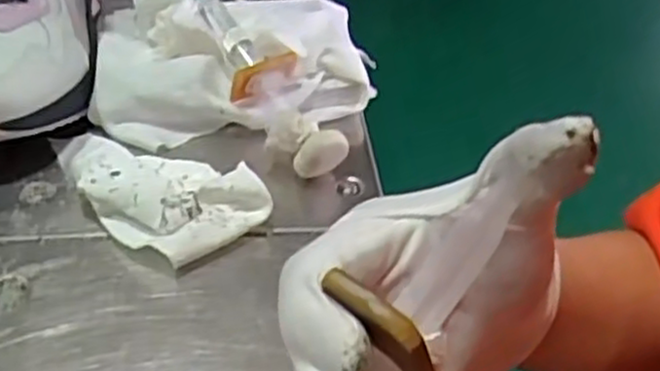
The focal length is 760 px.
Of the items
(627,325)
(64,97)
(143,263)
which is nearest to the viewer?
(627,325)

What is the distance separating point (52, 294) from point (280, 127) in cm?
15.9

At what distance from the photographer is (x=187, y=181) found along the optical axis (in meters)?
0.440

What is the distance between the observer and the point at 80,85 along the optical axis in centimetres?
46.5

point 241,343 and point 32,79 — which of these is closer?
point 241,343

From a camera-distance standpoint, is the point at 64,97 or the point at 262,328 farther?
the point at 64,97

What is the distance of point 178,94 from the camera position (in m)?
0.463

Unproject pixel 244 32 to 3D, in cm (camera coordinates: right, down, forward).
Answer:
(-5.5, -9.9, 49.2)

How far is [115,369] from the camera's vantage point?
0.350 meters

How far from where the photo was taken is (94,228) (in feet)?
1.358

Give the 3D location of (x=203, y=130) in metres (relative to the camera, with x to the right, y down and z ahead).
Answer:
(-0.080, -0.035, 0.483)

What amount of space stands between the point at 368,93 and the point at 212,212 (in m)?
0.153

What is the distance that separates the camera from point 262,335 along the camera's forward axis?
1.214 feet

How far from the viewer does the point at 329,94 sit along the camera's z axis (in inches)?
19.82

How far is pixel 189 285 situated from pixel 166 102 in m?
0.128

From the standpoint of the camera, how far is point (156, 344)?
36.1cm

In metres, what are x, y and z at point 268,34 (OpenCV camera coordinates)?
(-0.041, -0.100, 0.502)

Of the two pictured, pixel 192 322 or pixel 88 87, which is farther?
pixel 88 87

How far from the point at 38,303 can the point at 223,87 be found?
0.566 feet

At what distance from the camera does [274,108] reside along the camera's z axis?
1.587 ft

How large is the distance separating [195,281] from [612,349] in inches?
8.14

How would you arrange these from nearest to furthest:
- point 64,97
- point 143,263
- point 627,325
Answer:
point 627,325, point 143,263, point 64,97

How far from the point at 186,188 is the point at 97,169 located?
0.166 feet
